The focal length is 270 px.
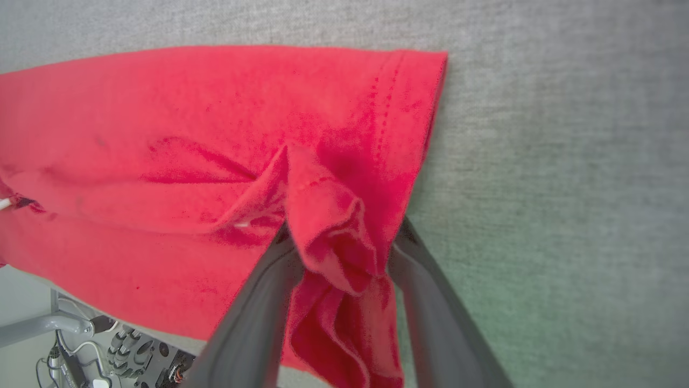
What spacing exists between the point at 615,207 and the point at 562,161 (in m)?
0.019

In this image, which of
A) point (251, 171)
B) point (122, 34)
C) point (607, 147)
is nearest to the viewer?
point (607, 147)

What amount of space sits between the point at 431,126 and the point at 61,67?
21.7 cm

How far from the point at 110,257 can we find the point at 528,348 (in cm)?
20.8

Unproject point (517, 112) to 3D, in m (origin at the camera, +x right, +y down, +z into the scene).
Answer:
(0.052, -0.024, 0.078)

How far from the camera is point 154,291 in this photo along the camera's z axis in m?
0.140

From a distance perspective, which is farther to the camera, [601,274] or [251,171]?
[251,171]

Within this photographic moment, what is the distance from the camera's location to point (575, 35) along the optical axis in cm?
7.1

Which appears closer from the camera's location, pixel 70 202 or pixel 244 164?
pixel 244 164

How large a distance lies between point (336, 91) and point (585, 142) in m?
0.077

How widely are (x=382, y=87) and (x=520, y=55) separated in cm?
4.1

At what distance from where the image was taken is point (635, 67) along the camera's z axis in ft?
0.221

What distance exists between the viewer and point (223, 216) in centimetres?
11.3

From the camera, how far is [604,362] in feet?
0.252

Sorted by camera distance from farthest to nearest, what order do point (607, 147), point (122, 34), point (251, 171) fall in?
point (122, 34) > point (251, 171) > point (607, 147)

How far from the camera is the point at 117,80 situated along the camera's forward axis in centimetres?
12.8

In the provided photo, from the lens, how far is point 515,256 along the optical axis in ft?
0.271

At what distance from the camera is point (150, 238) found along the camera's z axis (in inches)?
5.32

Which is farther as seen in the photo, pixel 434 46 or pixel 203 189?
pixel 203 189

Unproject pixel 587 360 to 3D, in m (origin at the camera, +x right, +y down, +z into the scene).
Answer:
(0.077, 0.053, 0.078)

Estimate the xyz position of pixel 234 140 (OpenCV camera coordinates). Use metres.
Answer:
(-0.046, -0.022, 0.110)

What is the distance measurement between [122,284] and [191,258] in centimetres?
6.0

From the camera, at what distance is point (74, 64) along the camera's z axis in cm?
14.5
